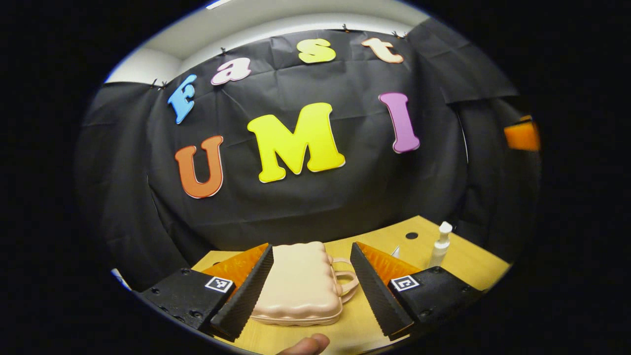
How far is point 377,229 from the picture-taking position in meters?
0.620

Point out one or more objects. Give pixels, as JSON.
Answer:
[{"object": "desk", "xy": [458, 261]}, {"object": "closed suitcase", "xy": [298, 288]}]

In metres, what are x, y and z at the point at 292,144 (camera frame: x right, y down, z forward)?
(-0.081, -0.148, 0.556)

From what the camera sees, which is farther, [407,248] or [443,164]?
[443,164]

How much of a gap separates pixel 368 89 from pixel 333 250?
759mm

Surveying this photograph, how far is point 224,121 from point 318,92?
1.380ft

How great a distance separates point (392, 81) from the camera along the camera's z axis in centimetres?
53.9

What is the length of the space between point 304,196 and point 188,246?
76.4 cm

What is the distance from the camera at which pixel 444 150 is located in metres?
0.537

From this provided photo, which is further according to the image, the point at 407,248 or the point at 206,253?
the point at 206,253

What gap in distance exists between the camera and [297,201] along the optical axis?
58.1 centimetres

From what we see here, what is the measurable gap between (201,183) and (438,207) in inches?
44.17

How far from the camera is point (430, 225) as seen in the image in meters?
0.507

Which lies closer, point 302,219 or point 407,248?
point 407,248

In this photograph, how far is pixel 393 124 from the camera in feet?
1.792

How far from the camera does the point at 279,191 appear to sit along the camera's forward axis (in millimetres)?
577

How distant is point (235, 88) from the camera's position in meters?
0.541

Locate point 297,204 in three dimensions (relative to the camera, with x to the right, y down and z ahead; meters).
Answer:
(-0.065, 0.103, 0.583)
